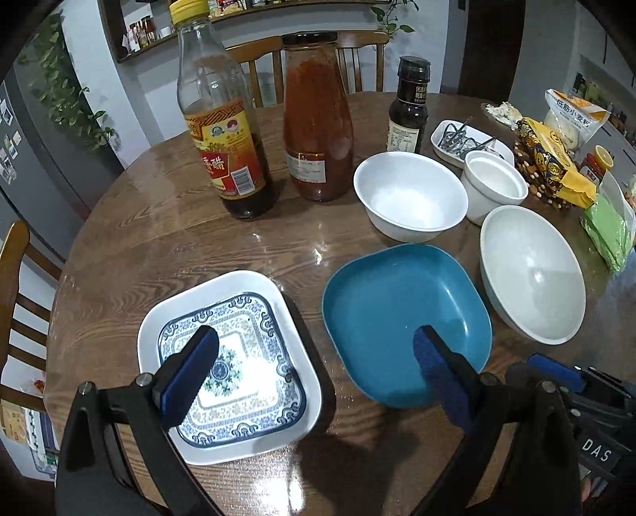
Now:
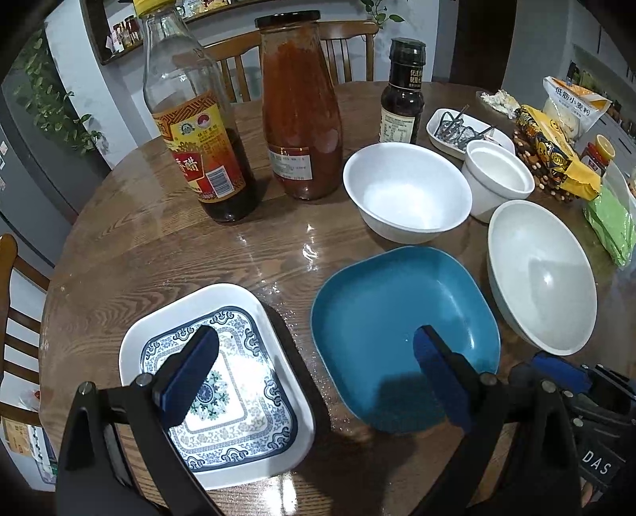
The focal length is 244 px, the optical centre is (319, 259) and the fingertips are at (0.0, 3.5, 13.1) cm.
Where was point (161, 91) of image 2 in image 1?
[192, 95]
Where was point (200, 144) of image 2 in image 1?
[228, 146]
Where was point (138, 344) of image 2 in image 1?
[156, 326]
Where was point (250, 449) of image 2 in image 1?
[260, 424]
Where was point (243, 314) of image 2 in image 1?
[260, 299]
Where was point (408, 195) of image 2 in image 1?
[410, 198]
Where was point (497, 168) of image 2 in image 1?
[494, 177]
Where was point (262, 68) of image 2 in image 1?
[282, 78]
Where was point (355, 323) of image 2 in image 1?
[360, 311]
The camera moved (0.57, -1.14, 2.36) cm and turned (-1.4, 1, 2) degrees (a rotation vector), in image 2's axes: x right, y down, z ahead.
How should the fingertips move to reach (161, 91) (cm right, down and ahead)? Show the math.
Match in image 1: (192, 95)
Lens distortion: too large to triangulate
Estimated depth ≈ 11.3 cm
Right of the camera ≈ -11.0 cm
Down from the camera ≈ -11.8 cm
From the fingertips = (right, down, depth) - fingertips = (-11.0, -11.8, 11.3) - (0.0, 3.5, 13.1) = (-11.0, -15.3, -1.8) cm
Would the fingertips close on that exact spot? no
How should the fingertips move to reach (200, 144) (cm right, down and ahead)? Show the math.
Match in image 1: (228, 146)
Lens distortion: too large to triangulate
Estimated depth ≈ 15.7 cm
Right of the camera ≈ -9.1 cm
Down from the camera ≈ -8.9 cm
From the fingertips = (right, down, depth) - fingertips = (-9.1, -8.9, 15.7) - (0.0, 3.5, 13.1) = (-9.1, -12.4, 2.6) cm
Would the fingertips close on that exact spot? no
